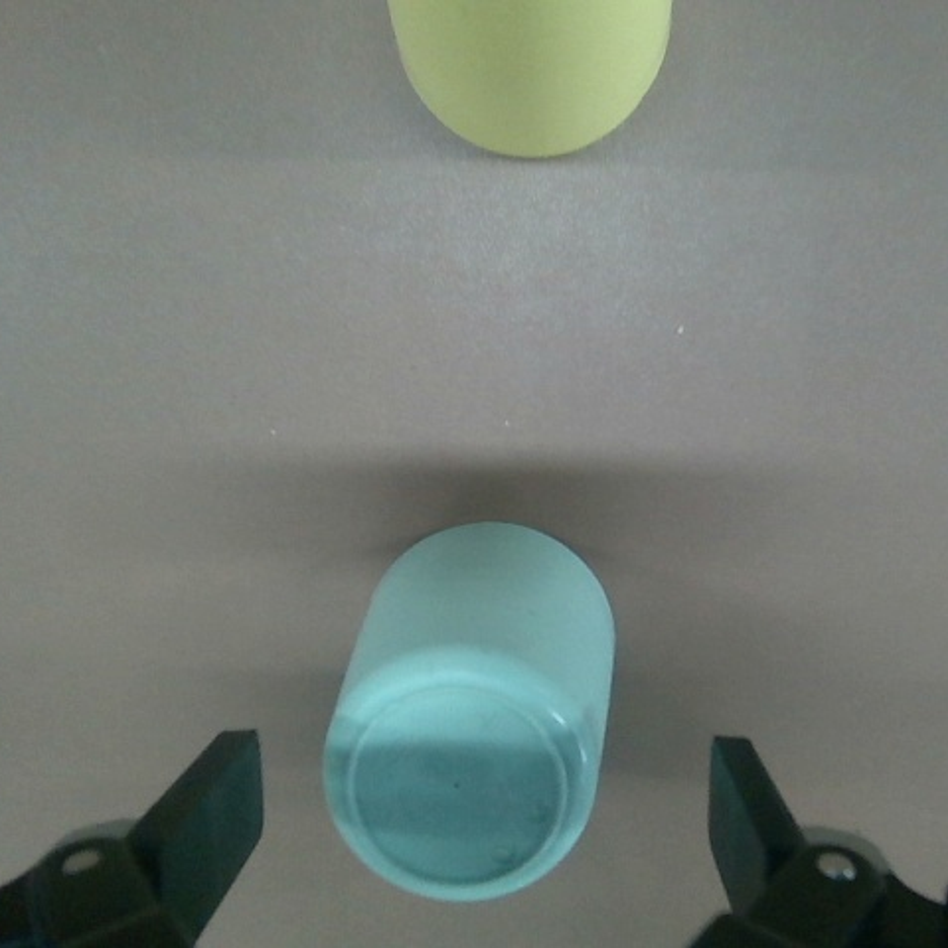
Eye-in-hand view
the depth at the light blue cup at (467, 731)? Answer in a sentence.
From where the picture was taken, the light blue cup at (467, 731) is about 15.1 cm away.
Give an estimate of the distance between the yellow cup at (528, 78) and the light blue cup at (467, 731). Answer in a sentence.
Measured point to point, the yellow cup at (528, 78) and the light blue cup at (467, 731) are 14.1 cm apart.
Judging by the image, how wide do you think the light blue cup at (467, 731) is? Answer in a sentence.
The width of the light blue cup at (467, 731) is 5.6 cm.
